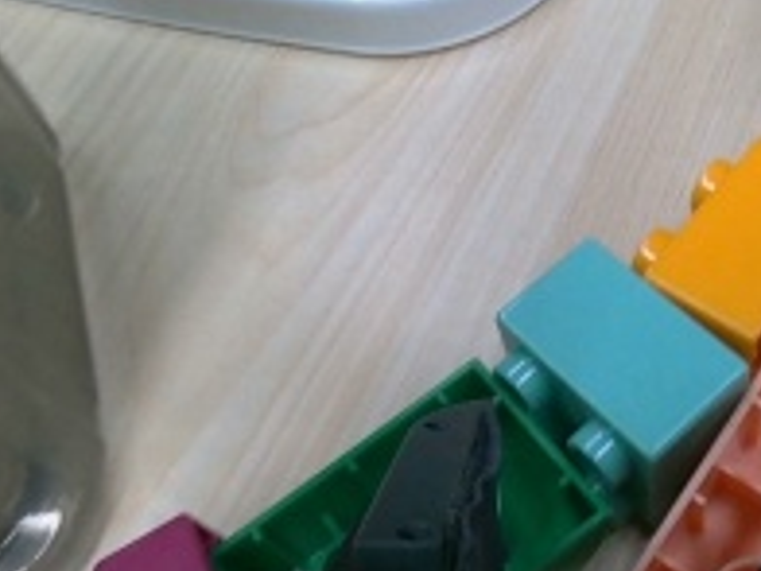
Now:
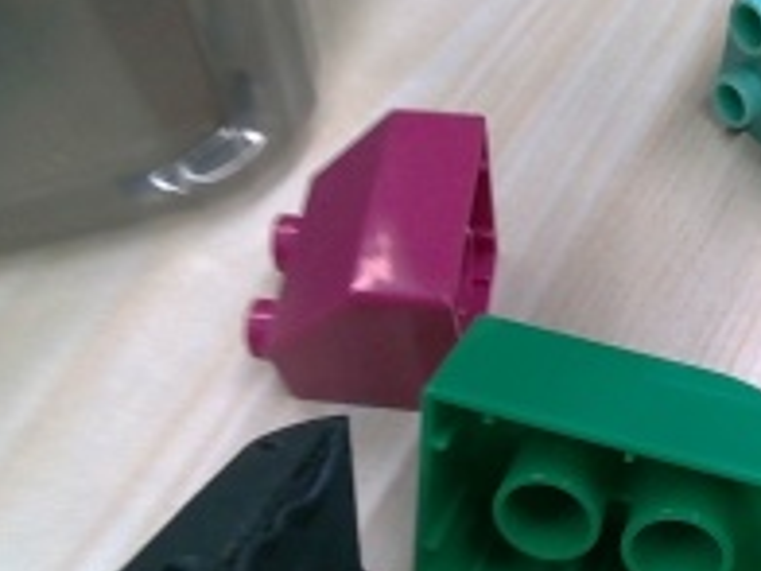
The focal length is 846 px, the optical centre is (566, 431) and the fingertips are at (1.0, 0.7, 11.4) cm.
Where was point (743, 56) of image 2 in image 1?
[515, 415]
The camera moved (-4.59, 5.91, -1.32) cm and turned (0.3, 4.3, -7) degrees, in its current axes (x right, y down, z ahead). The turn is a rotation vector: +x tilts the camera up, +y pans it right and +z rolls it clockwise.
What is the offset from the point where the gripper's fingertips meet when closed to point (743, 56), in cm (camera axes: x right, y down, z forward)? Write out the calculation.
Same point in image 1: (515, 415)
Lens distortion: small
With the camera's turn undone = (515, 415) rotated by (-0.3, -4.3, 7) degrees = (453, 409)
Shift in y = 409 − 56 = 353 px
Pixels from centre = 409 − 431 = -22 px
Depth = (focal length × move down − pixels from centre × move ahead) / shift = (846 × 5.91 − (-22) × (-1.32)) / 353 = (4999.86 − 29.04) / 353 = 4970.82 / 353 = 14.1 cm
Right of the camera = (x − centre x) × depth / focal length = (743 − 566) × 14.1 / 846 = 2.9 cm
Down from the camera = (y − centre y) × depth / focal length = (56 − 431) × 14.1 / 846 = -6.2 cm
Offset = (right, down, depth) − fingertips = (2.9, -6.2, 14.1) − (1.0, 0.7, 11.4) = (1.9, -6.9, 2.7) cm
Between the fingers? no
